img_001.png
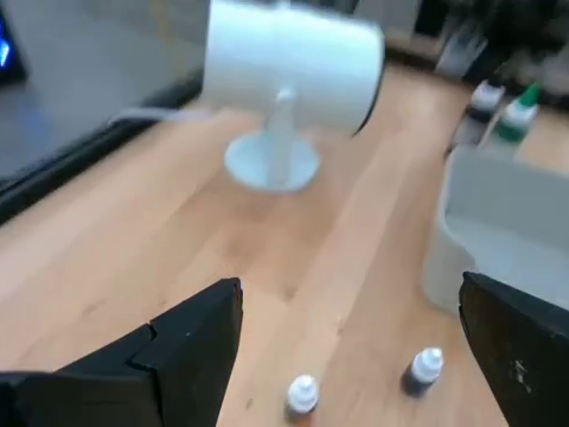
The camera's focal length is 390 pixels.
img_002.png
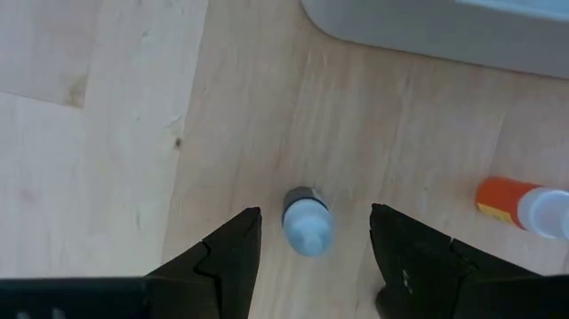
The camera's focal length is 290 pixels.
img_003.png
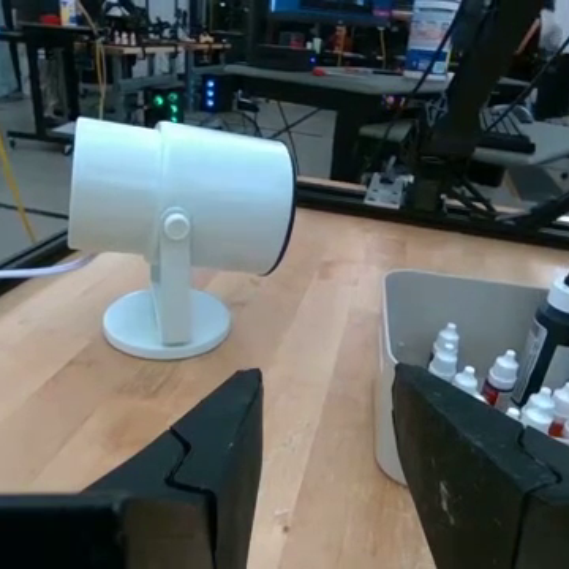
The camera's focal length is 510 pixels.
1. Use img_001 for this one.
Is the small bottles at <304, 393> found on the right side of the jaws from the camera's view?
nope
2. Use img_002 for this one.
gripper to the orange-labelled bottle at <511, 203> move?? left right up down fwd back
To get to the orange-labelled bottle at <511, 203>: 77 mm right, 3 mm up and 2 mm forward.
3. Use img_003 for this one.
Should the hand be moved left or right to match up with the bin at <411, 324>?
The bin at <411, 324>? right.
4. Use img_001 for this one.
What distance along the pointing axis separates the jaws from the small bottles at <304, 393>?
84 mm more.
